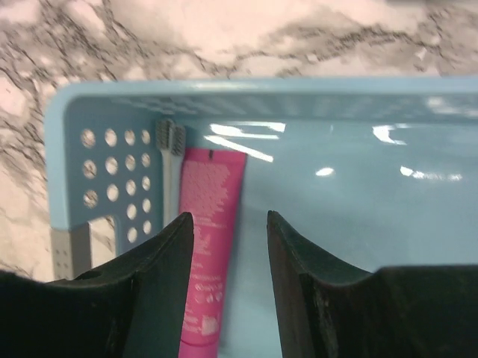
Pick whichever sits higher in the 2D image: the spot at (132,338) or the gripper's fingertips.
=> The gripper's fingertips.
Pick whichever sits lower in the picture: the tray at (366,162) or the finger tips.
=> The finger tips.
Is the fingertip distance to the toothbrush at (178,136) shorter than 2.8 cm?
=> No.
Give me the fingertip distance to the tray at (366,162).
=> 9.2 cm.
